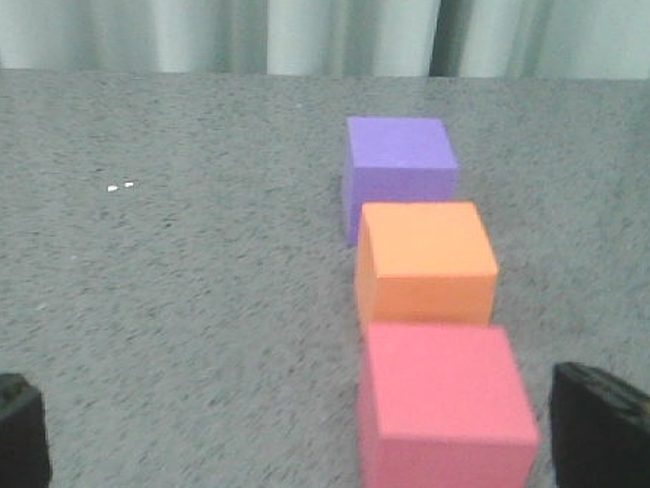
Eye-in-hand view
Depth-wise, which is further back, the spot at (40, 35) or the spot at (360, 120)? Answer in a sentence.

Seen from the camera, of the spot at (40, 35) and the spot at (360, 120) the further one is the spot at (40, 35).

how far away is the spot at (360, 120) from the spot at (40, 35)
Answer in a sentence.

A string stretched from the spot at (40, 35) to the spot at (360, 120) would measure 321 mm.

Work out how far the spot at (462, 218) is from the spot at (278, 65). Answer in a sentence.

In the real scene, the spot at (462, 218) and the spot at (278, 65) are separated by 317 mm, point to point.

